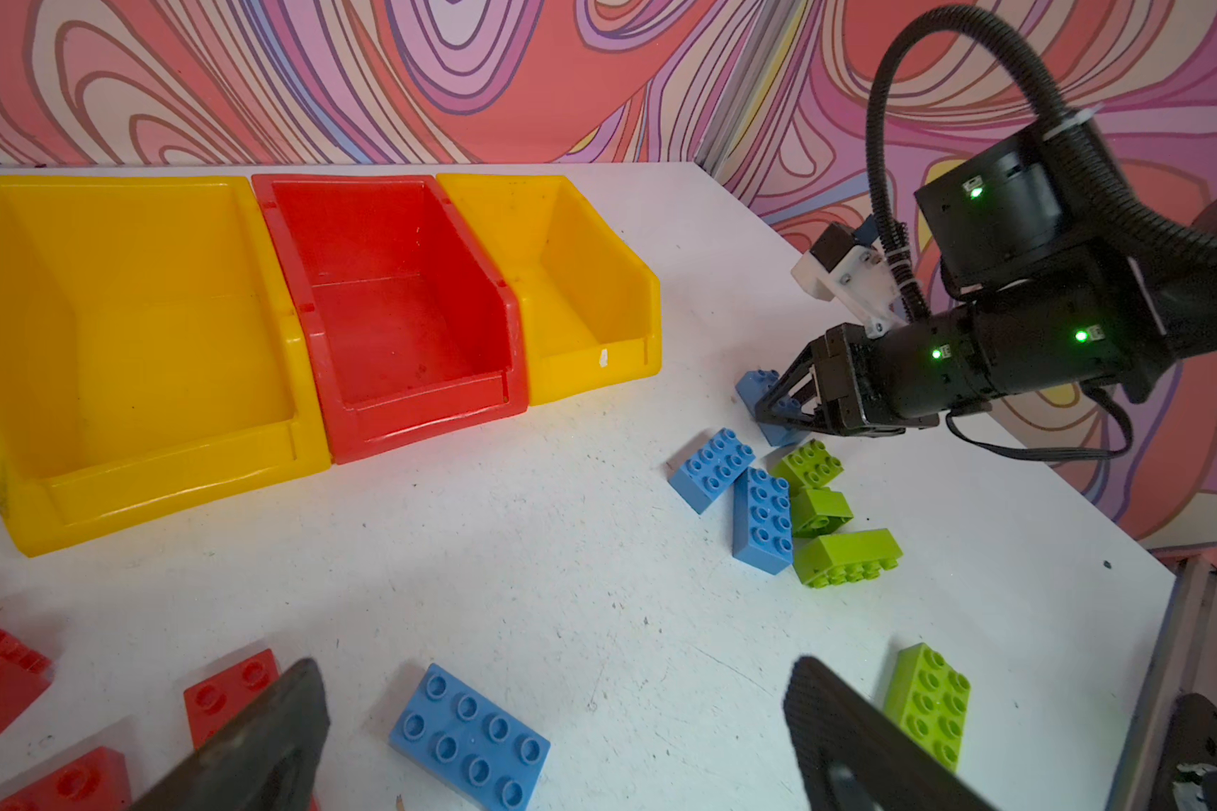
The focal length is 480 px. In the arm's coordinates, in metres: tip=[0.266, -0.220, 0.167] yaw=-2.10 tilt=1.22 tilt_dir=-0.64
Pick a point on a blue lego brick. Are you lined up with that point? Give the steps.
Blue lego brick: pixel (459, 736)
Going straight down, the gripper lands at: (455, 791)
Error right in the image ~ 0.000 m
Error up in the image ~ 0.017 m
Image right, in the arm's axes = (cos(yaw), sin(yaw)) = (cos(-2.10), sin(-2.10)) = (-0.505, -0.863)
Image up, in the arm's axes = (-sin(yaw), cos(yaw)) = (0.863, -0.505)
Move = error right * image right + error up * image up = 0.000 * (-0.505, -0.863) + 0.017 * (0.863, -0.505) = (0.015, -0.009) m
Target = tip + move = (0.266, -0.220) + (0.015, -0.009) = (0.281, -0.229) m
Length of the move = sqrt(0.015**2 + (-0.009)**2) = 0.017 m
Lined up (within 0.02 m)? 0.017 < 0.02, so yes
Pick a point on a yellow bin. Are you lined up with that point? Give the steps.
Yellow bin: pixel (128, 384)
Going straight down, the gripper lands at: (455, 791)
Error right in the image ~ -0.208 m
Error up in the image ~ 0.176 m
Image right, in the arm's axes = (cos(yaw), sin(yaw)) = (cos(-2.10), sin(-2.10)) = (-0.505, -0.863)
Image up, in the arm's axes = (-sin(yaw), cos(yaw)) = (0.863, -0.505)
Move = error right * image right + error up * image up = -0.208 * (-0.505, -0.863) + 0.176 * (0.863, -0.505) = (0.257, 0.091) m
Target = tip + move = (0.266, -0.220) + (0.257, 0.091) = (0.523, -0.129) m
Length of the move = sqrt(0.257**2 + 0.091**2) = 0.273 m
Lined up (within 0.02 m)? 0.273 >= 0.02, so no
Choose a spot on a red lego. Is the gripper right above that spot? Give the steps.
Red lego: pixel (6, 674)
Going straight down, the gripper lands at: (455, 791)
Error right in the image ~ -0.166 m
Error up in the image ~ 0.029 m
Image right, in the arm's axes = (cos(yaw), sin(yaw)) = (cos(-2.10), sin(-2.10)) = (-0.505, -0.863)
Image up, in the arm's axes = (-sin(yaw), cos(yaw)) = (0.863, -0.505)
Move = error right * image right + error up * image up = -0.166 * (-0.505, -0.863) + 0.029 * (0.863, -0.505) = (0.109, 0.129) m
Target = tip + move = (0.266, -0.220) + (0.109, 0.129) = (0.375, -0.091) m
Length of the move = sqrt(0.109**2 + 0.129**2) = 0.169 m
Lined up (within 0.02 m)? 0.169 >= 0.02, so no
